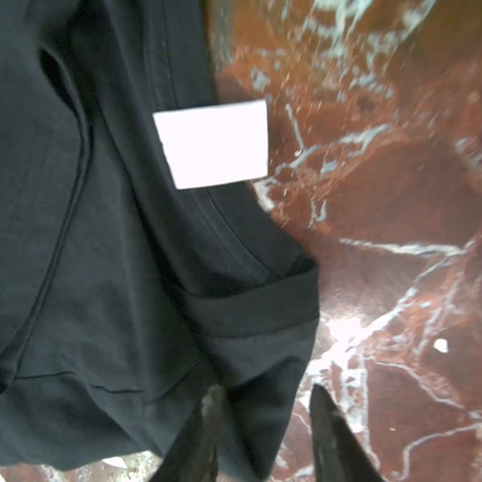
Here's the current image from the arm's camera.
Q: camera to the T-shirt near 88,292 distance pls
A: 135 mm
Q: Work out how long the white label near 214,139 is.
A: 45 mm
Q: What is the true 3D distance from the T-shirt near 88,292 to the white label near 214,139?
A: 94 mm
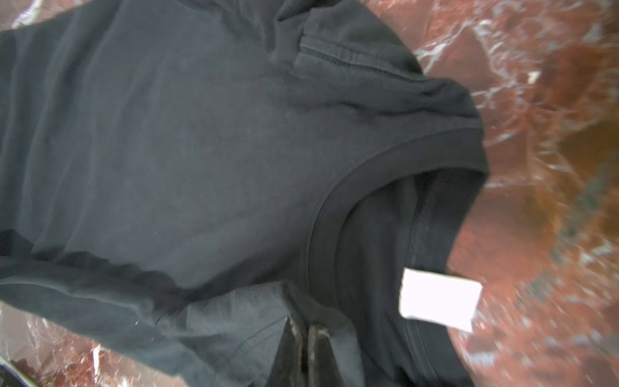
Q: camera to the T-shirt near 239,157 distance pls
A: 182 mm
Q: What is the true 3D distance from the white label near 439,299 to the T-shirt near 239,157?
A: 177 mm
